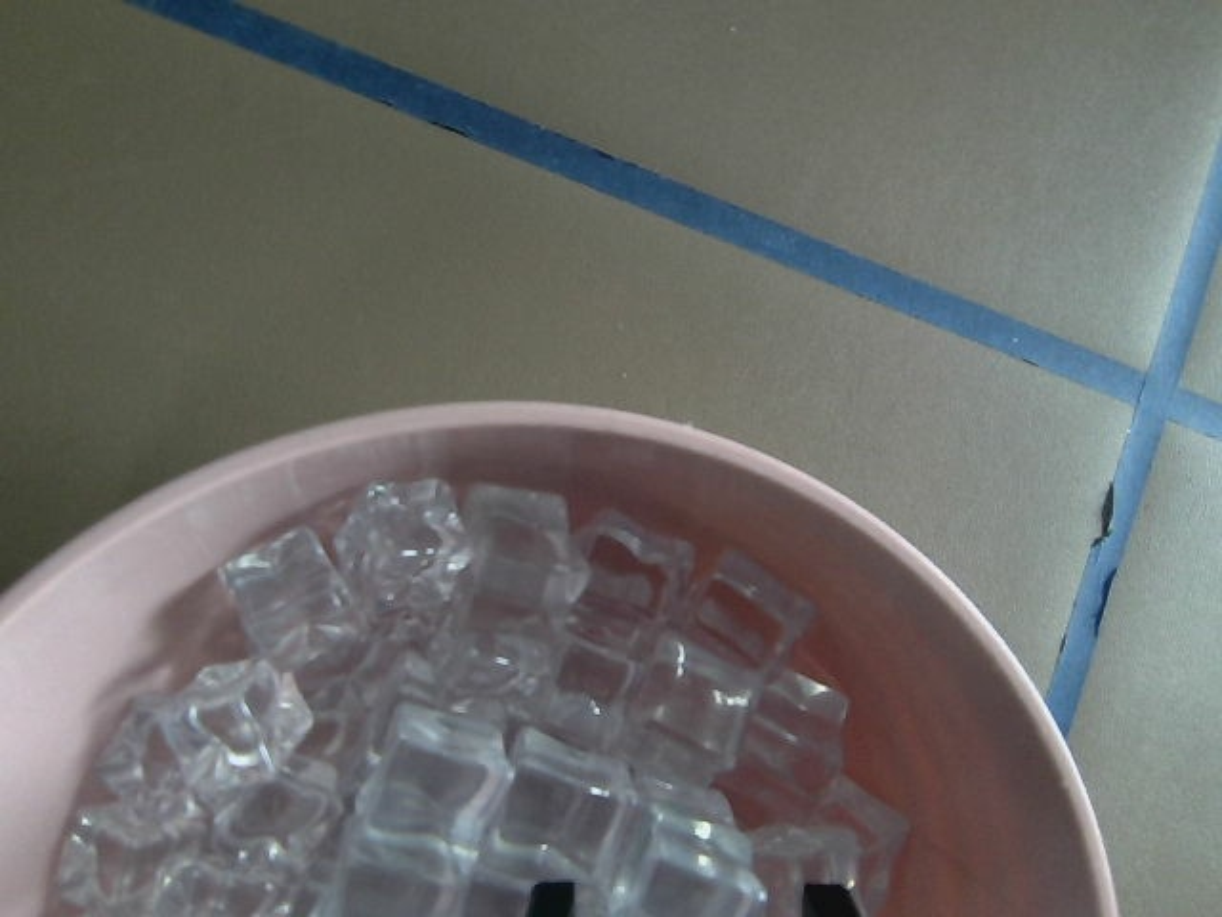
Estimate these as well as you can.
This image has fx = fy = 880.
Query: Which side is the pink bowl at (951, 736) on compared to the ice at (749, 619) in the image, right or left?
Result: Right
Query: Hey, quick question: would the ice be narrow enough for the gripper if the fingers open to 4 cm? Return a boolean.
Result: True
